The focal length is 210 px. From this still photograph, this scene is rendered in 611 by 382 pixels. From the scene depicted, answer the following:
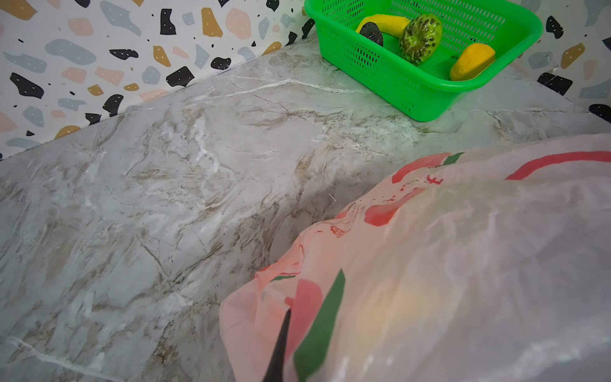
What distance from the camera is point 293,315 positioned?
0.08 meters

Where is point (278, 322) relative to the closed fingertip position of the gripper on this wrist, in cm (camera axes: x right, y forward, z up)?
(-1.2, 1.1, -0.7)

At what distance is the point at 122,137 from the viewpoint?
16.01 inches

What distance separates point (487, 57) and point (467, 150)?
0.543ft

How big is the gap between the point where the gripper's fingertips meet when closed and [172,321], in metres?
0.25

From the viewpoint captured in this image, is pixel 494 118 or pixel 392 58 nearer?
pixel 392 58

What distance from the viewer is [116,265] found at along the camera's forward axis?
300 millimetres

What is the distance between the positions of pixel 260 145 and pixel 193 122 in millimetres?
149

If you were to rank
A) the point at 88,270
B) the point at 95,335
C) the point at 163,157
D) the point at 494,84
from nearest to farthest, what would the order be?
1. the point at 95,335
2. the point at 88,270
3. the point at 163,157
4. the point at 494,84

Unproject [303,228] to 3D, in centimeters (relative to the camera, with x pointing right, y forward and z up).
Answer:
(0.2, 31.3, -4.1)

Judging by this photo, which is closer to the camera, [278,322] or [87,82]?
[278,322]

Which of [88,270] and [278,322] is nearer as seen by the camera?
[278,322]

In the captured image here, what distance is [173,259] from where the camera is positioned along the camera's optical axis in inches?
11.82

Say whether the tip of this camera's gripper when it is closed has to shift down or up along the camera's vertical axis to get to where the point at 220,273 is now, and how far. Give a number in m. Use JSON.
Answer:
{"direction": "down", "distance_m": 0.044}

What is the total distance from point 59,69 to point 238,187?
377mm

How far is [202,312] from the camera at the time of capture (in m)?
0.27

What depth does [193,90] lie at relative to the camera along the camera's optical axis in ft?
1.50

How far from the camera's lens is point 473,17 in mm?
413

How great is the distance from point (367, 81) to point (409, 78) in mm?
97

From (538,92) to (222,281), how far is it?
2.147 ft

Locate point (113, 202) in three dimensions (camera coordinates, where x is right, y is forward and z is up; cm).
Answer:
(-30.5, 34.5, -0.6)

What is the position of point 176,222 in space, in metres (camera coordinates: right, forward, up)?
(-0.191, 0.325, -0.033)

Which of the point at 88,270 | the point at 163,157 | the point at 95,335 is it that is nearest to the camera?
the point at 95,335

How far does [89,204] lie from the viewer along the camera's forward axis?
345mm

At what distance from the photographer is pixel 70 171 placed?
0.38m

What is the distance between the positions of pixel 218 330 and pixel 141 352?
0.09 meters

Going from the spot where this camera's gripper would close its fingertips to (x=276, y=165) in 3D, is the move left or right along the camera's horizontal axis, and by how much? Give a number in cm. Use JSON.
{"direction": "left", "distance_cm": 4.4}
